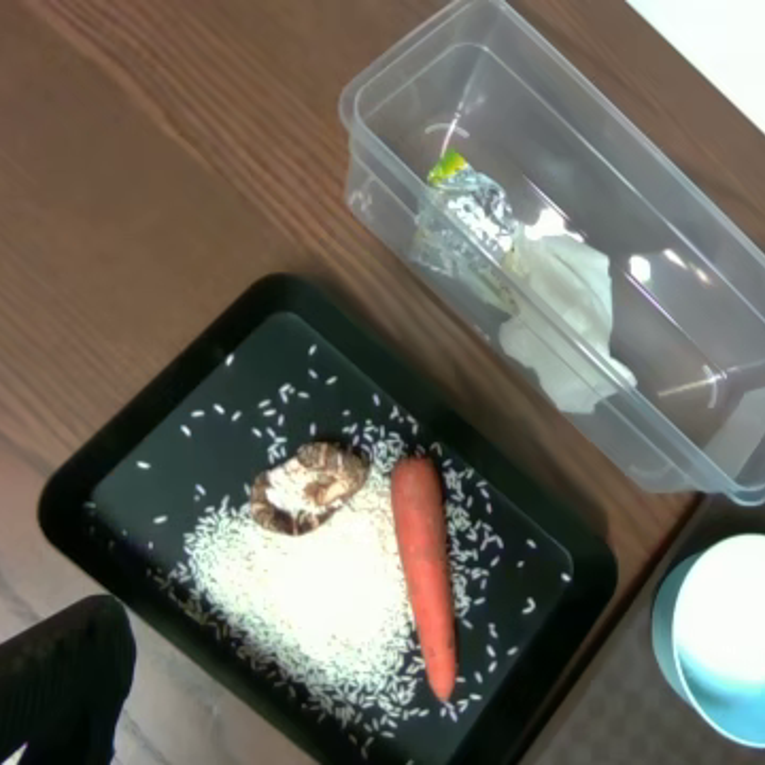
The orange carrot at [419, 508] and the light-blue cup, which one is more close to the robot fingers? Tell me briefly.
The orange carrot sits closer.
Please report the left/right offset of the black tray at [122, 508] from the gripper. Give it in cm. Tell me briefly.
Close to 18.2 cm left.
In the approach direction, what's the distance between the fingertips and the black tray? Give it in cm. Tell me briefly.
23.2 cm forward.
